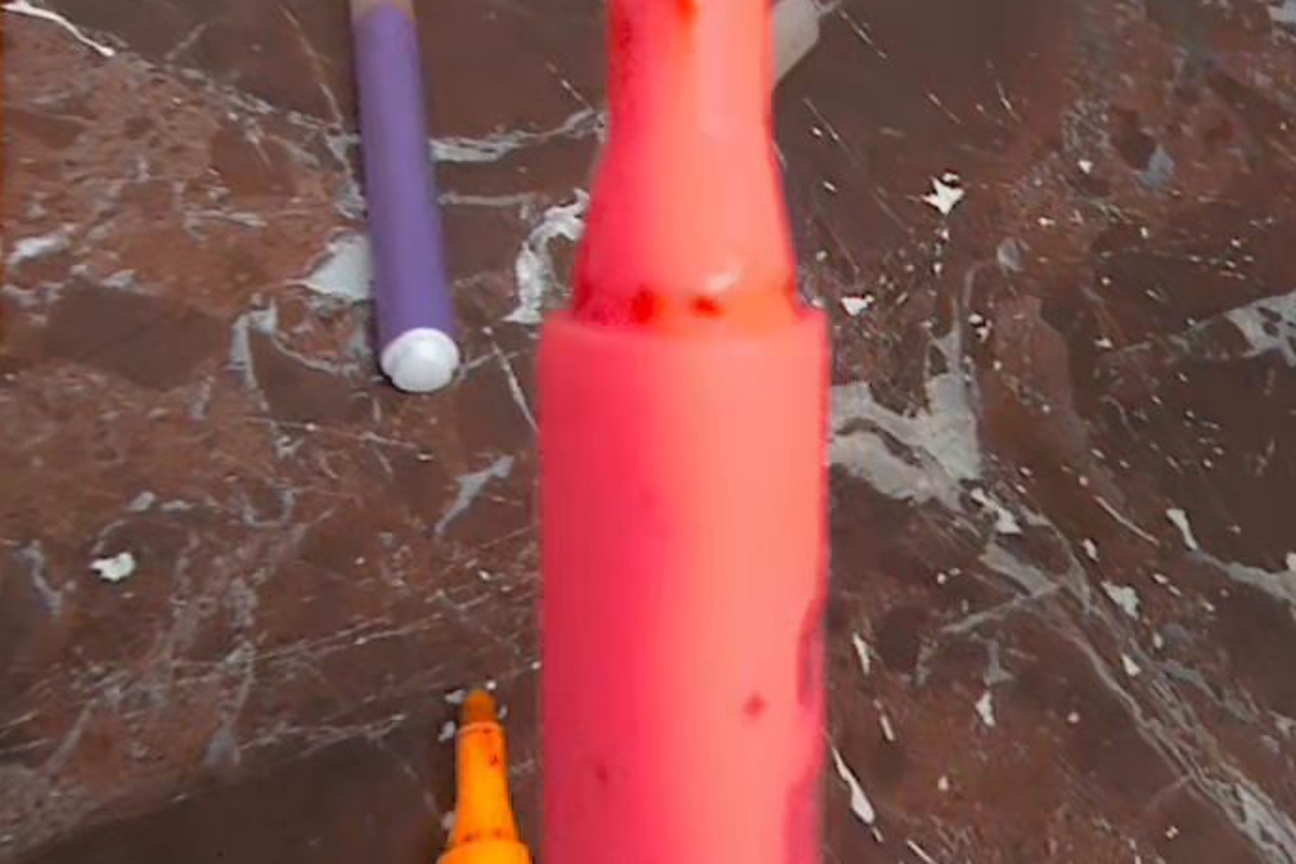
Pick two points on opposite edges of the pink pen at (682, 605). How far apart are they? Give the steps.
True size ≈ 1.4 cm
Edges: (540, 605), (821, 605)
Size in pixels = 821 − 540 = 281 px
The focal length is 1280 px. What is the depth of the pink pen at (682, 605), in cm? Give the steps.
Distance from the camera = focal length × true size ÷ size in pixels = 1280 × 1.4 ÷ 281 = 6.4 cm
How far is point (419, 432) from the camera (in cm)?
26.0
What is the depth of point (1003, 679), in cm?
26.3
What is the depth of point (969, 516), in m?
0.284
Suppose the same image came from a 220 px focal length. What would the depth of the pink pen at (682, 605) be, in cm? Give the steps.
Distance from the camera = focal length × true size ÷ size in pixels = 220 × 1.4 ÷ 281 = 1.1 cm
